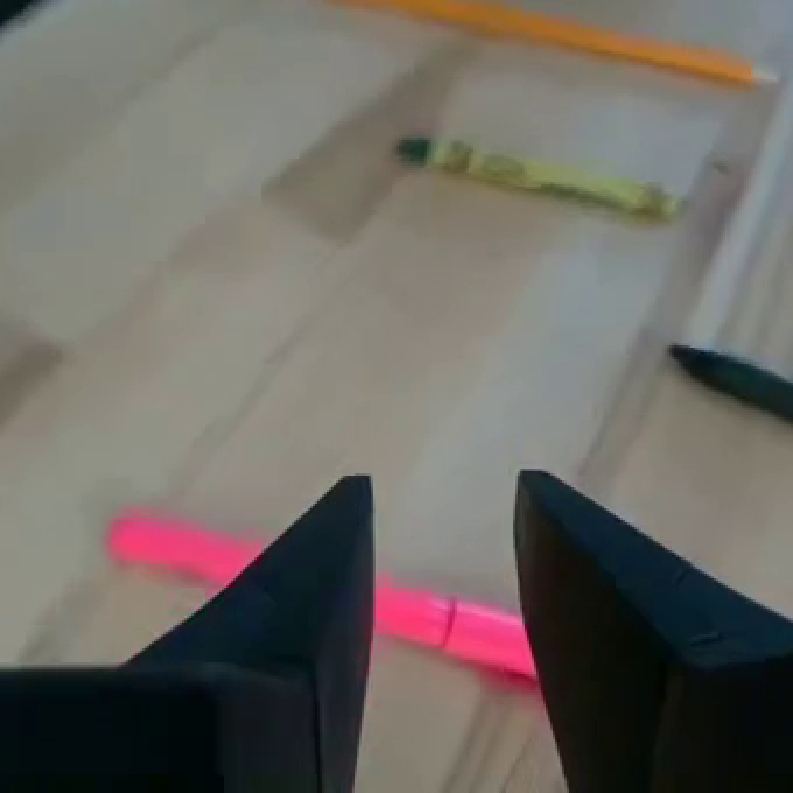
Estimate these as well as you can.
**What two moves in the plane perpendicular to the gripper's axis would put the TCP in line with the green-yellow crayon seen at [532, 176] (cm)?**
4.0 cm right; 3.3 cm up.

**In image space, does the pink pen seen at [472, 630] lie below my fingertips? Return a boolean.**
True.

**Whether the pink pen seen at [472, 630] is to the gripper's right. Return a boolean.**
True

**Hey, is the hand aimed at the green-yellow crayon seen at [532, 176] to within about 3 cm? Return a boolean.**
False

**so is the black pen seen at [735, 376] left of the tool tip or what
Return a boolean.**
False

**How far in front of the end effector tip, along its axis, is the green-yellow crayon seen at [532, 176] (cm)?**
14.2 cm.

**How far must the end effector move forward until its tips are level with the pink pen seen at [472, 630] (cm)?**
4.2 cm.

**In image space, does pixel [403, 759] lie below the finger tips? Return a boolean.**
True.

